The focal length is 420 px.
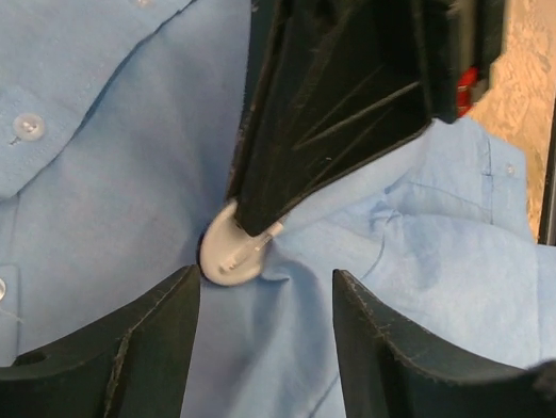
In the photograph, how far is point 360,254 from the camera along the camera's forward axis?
23.1 centimetres

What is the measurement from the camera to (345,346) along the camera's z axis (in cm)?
11.7

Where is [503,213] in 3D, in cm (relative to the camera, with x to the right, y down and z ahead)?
(18.6, 0.4, 33.6)

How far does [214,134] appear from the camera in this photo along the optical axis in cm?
21.7

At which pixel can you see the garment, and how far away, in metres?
(100, 183), 0.185 metres

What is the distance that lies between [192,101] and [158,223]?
6.6cm

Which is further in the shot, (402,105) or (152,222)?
(152,222)

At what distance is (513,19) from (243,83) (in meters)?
0.348

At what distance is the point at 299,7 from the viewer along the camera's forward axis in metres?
0.116

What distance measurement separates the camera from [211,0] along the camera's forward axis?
0.232 meters

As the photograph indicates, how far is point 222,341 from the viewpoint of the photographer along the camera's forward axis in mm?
198

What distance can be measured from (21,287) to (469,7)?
184 mm

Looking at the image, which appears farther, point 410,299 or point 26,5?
point 410,299

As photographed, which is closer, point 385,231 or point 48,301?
point 48,301

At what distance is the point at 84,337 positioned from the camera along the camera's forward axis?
0.085m

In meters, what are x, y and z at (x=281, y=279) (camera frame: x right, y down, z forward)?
(0.002, 0.036, 0.214)

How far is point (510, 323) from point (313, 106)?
200 millimetres

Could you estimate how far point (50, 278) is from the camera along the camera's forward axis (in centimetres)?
16.9

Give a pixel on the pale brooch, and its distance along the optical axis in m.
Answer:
(223,257), 0.161 m
